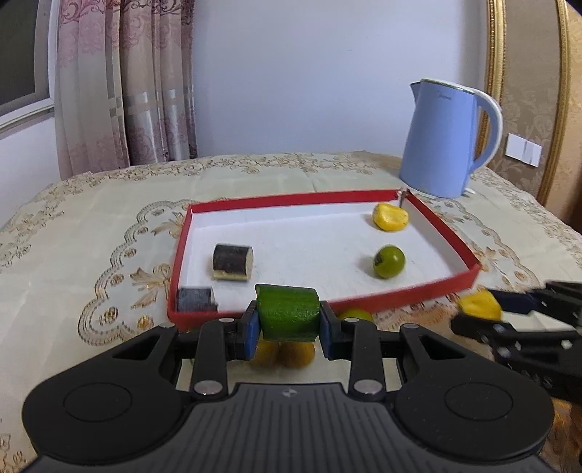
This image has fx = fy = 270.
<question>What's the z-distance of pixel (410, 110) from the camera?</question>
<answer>Looks like 1.064 m.</answer>
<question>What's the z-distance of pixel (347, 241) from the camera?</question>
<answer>Looks like 0.333 m.</answer>
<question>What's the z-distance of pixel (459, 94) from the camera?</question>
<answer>Looks like 0.375 m.</answer>
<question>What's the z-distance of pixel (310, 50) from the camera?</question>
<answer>Looks like 0.978 m.</answer>
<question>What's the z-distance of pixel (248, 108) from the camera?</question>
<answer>Looks like 1.158 m.</answer>
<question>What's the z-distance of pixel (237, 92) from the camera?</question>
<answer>Looks like 1.119 m.</answer>
